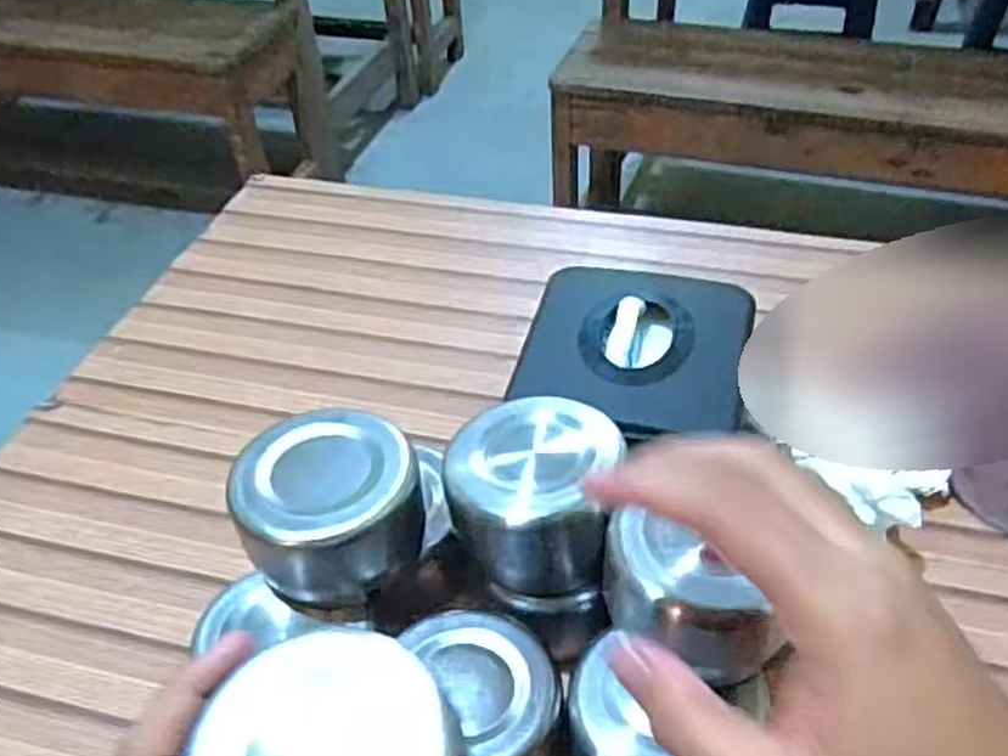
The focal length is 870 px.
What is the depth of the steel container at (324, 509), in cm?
39.4
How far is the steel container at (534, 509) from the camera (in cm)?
39.7
